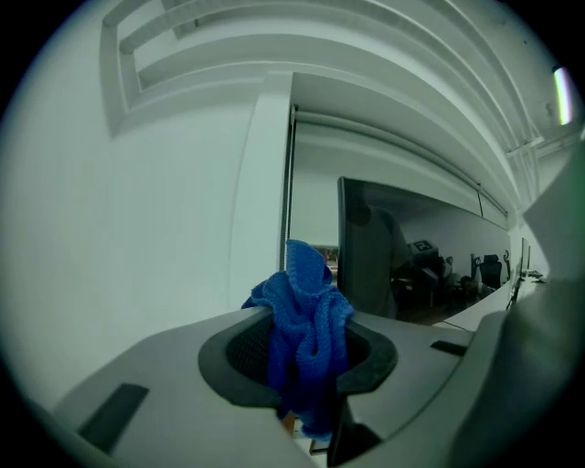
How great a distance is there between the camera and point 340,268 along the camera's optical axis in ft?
0.343

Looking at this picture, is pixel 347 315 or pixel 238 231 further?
pixel 238 231

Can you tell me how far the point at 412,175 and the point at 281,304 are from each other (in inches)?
34.57

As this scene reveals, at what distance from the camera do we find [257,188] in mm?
325

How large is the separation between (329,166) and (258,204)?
0.374 m

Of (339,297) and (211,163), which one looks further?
(211,163)

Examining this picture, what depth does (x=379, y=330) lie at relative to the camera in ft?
0.206

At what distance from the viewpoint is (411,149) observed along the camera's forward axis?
0.575m

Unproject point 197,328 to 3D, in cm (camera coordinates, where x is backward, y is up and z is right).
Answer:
(-6.3, -5.6, -5.7)

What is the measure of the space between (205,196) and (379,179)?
2.216ft

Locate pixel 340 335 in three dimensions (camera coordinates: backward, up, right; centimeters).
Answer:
(-7.4, -6.5, 3.0)

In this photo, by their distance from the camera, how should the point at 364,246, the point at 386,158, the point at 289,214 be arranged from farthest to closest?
the point at 386,158
the point at 289,214
the point at 364,246

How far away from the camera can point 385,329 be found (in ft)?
0.204

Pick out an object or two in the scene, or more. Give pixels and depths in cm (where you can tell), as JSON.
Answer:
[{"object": "cloth", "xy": [306, 334], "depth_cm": 8.3}, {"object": "monitor", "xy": [402, 266]}]

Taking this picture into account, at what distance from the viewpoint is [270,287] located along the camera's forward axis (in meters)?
0.102

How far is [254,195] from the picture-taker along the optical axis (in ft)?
1.060

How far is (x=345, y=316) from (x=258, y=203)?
0.987 ft

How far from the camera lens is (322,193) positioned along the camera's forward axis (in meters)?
0.513
